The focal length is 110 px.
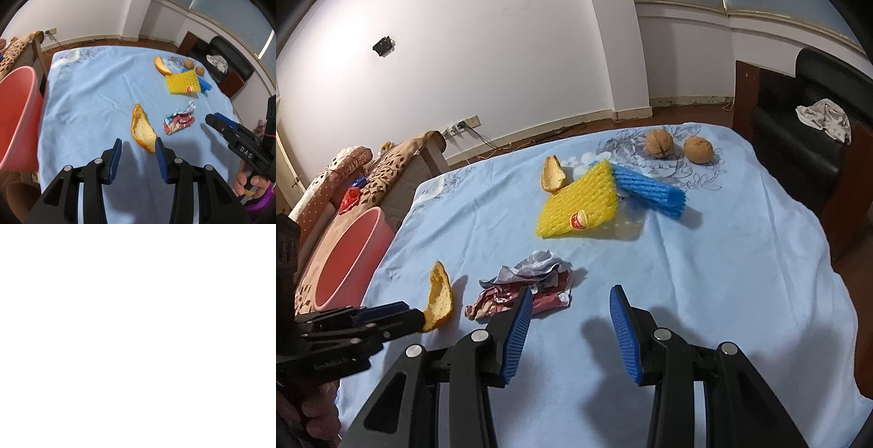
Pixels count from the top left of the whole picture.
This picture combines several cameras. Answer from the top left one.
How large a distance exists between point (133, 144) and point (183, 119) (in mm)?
95

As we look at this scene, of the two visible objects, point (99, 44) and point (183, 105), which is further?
point (99, 44)

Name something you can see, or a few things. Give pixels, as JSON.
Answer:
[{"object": "blue foam net", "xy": [205, 85]}]

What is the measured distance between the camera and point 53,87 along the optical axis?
139 millimetres

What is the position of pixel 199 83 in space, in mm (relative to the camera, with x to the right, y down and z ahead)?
(158, -78, 230)

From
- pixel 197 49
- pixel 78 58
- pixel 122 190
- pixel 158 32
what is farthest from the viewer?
pixel 158 32

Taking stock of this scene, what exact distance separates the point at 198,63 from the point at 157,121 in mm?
358

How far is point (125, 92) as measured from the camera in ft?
0.61

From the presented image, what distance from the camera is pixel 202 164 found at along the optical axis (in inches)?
5.98

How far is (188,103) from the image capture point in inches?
8.69

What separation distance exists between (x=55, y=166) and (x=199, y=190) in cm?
15.8

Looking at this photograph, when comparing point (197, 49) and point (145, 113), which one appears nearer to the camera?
point (145, 113)

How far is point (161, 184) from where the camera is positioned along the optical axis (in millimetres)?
123

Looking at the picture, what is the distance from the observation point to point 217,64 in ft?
3.12

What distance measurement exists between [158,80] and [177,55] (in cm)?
16.5

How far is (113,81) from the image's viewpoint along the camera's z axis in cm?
19.3

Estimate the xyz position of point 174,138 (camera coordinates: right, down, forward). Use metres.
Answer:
(0.060, 0.042, 0.166)

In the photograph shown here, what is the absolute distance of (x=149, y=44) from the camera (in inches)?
61.07
